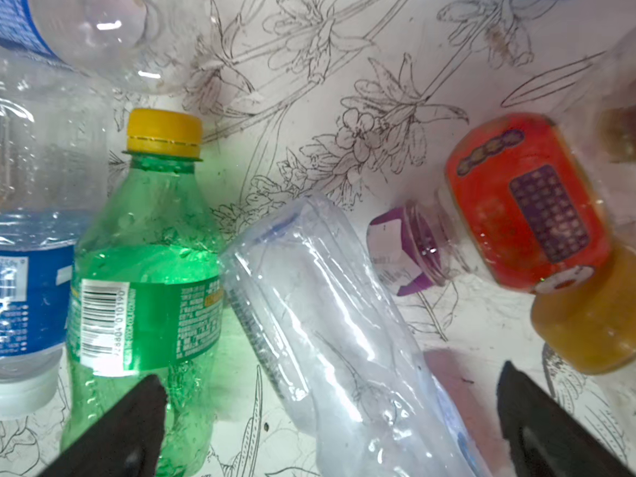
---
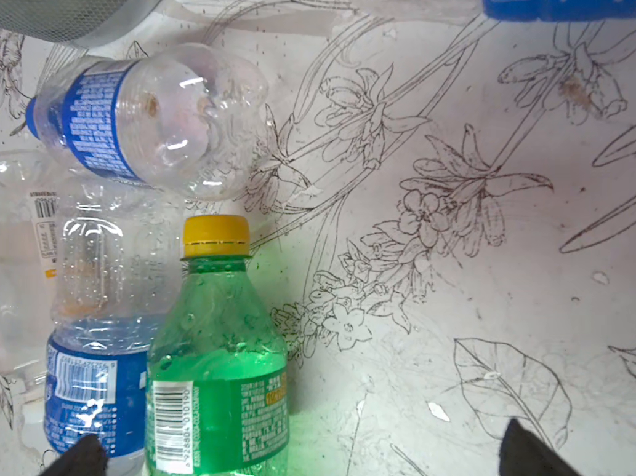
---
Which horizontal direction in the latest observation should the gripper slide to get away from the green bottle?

Right.

